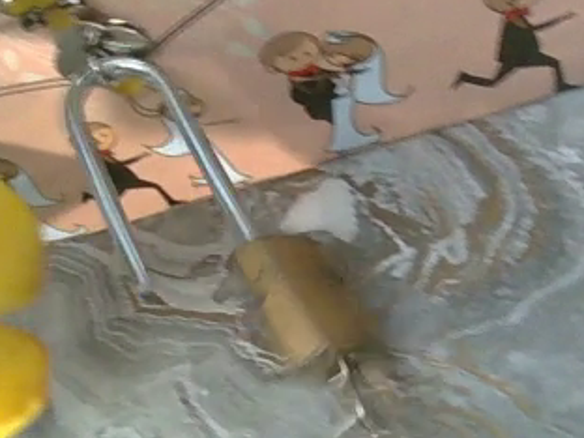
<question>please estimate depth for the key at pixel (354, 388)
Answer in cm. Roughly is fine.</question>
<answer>I'd say 15 cm.</answer>
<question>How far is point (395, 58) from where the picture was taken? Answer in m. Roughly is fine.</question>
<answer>About 0.16 m.</answer>
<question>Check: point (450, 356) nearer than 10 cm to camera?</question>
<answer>no</answer>
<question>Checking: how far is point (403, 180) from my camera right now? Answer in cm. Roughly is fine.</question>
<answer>Roughly 17 cm from the viewpoint.</answer>
